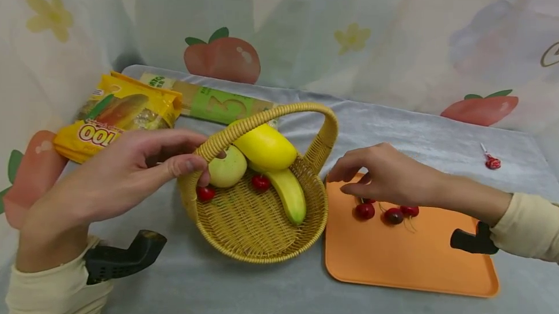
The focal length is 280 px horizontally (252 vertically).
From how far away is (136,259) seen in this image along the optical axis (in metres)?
0.249

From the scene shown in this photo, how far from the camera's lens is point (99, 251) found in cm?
24.9

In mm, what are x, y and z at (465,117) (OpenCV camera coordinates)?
(458, -107, 679)

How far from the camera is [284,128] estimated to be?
1.878ft

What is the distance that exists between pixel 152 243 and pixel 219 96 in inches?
14.80

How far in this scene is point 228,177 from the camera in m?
0.417

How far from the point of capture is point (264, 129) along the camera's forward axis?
0.424 meters

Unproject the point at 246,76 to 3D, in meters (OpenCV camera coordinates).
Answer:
(-0.073, -0.197, 0.620)

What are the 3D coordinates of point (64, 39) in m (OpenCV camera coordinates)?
(-0.331, -0.201, 0.436)

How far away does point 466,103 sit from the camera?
64.3cm

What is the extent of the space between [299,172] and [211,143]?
0.249 meters

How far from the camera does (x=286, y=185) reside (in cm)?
44.9

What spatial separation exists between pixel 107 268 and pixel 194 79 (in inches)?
18.53

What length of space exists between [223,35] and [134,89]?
0.664 ft

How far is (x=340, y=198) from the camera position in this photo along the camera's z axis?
1.675ft

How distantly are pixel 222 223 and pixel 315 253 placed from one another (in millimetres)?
157

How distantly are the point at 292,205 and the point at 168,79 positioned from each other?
368 millimetres

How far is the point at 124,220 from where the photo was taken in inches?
16.00
